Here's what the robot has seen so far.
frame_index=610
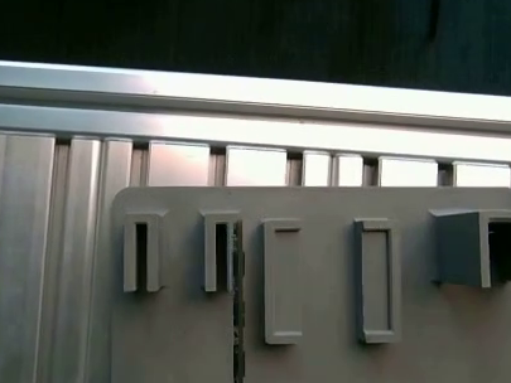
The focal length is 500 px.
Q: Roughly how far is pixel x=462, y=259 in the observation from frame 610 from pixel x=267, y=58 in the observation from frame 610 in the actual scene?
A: ~90.3 centimetres
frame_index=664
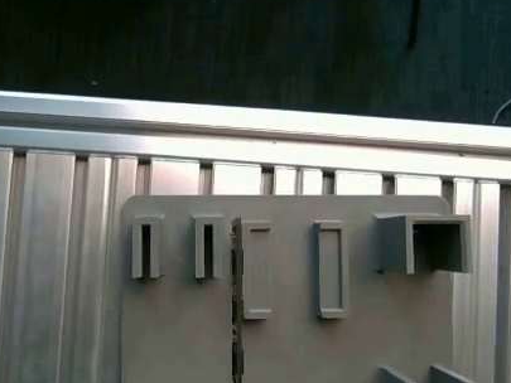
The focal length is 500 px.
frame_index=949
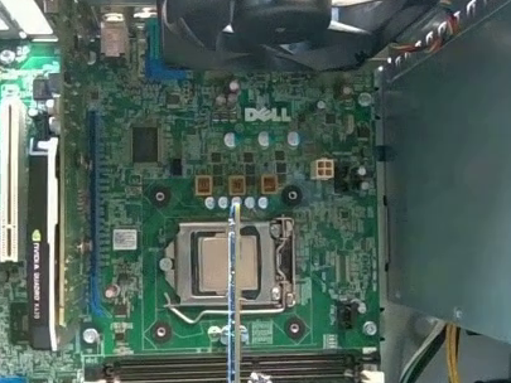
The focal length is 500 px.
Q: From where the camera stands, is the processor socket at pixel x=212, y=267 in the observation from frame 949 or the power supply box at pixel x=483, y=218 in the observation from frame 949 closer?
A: The power supply box is closer to the camera.
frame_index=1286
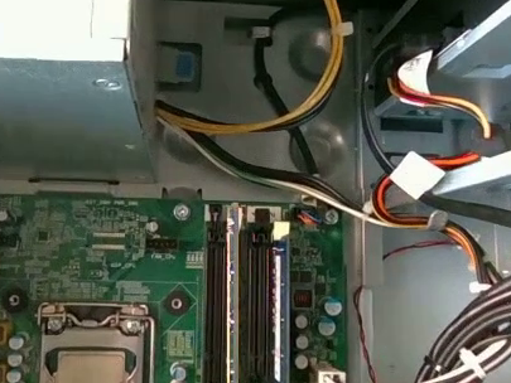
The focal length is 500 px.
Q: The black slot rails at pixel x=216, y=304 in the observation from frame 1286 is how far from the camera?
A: The camera is 23.0 centimetres from the black slot rails at pixel x=216, y=304 in the observation from frame 1286.
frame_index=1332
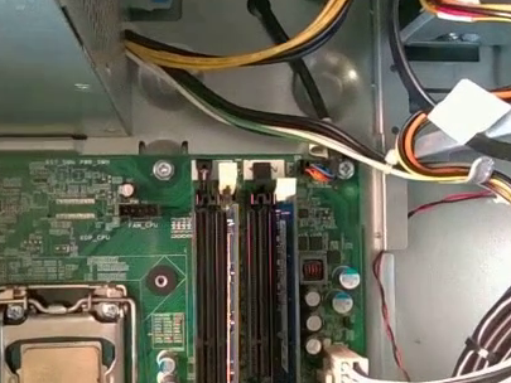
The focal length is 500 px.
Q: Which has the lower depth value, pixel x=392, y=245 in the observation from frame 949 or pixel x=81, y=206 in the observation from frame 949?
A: Pixel x=81, y=206 in the observation from frame 949 is the nearer one.
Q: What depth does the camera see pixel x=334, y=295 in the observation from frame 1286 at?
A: I'd estimate 24.5 centimetres.
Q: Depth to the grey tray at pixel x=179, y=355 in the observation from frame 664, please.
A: Looks like 29.7 centimetres.
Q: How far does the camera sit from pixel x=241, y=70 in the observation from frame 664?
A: 113.5 centimetres, roughly.
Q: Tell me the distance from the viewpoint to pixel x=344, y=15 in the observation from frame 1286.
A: Its depth is about 27.7 centimetres.
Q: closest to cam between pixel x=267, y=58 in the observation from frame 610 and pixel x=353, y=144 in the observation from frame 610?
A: Closer: pixel x=353, y=144 in the observation from frame 610
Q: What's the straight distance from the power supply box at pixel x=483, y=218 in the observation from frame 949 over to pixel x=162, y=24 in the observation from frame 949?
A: Approximately 15.1 centimetres.
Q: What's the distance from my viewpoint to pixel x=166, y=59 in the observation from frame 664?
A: 111.6 centimetres from the camera.
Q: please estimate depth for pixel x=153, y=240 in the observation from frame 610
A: Close to 21.7 centimetres.
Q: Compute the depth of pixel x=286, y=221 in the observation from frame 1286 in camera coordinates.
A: Depth: 24.5 centimetres.
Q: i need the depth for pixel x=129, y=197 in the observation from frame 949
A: Around 27.4 centimetres.
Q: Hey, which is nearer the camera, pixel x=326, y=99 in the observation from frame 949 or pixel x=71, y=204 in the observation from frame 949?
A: It's pixel x=71, y=204 in the observation from frame 949.
